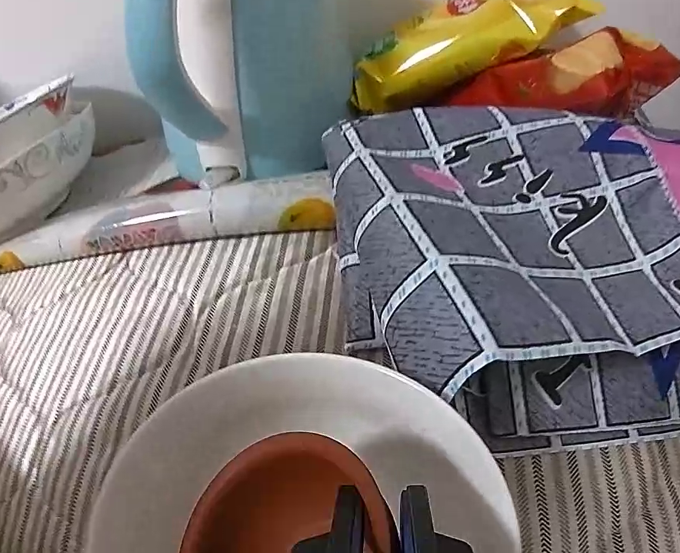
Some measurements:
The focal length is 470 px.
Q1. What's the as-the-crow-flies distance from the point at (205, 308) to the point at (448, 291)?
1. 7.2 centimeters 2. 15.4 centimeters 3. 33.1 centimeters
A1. 2

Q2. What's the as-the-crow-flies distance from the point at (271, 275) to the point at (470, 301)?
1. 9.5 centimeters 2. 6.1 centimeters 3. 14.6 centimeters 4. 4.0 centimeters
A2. 3

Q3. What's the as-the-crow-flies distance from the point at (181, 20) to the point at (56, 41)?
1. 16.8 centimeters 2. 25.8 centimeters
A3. 2

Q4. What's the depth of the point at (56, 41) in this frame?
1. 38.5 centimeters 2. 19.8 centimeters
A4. 1

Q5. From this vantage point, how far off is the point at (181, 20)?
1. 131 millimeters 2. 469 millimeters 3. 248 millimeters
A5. 3

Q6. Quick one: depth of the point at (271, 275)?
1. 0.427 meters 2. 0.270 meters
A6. 2

